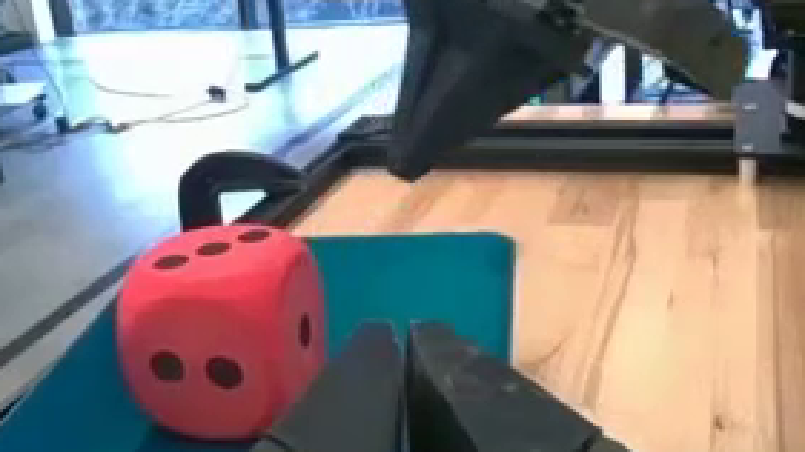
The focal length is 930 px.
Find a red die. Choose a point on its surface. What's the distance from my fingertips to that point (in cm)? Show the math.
Where the fingertips would meet: at (409, 356), depth ≈ 11.0 cm
Red die: at (219, 310), depth ≈ 40.3 cm
Forward = object depth - fingertip depth = 40.3 - 11.0 = 29.3 cm
Right of the fingertips ≈ -5.5 cm
Down from the fingertips ≈ 3.1 cm
Distance = √(forward² + right² + down²) = √(29.3² + (-5.5)² + 3.1²) = 30.0 cm
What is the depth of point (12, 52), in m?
5.637
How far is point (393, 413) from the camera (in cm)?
8.0
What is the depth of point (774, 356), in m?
0.446
